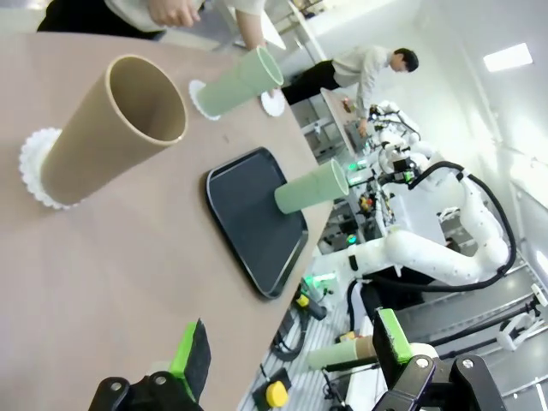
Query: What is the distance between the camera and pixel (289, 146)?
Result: approx. 96.5 cm
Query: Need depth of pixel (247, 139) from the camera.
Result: approx. 71.9 cm
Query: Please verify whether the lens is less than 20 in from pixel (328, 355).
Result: nope
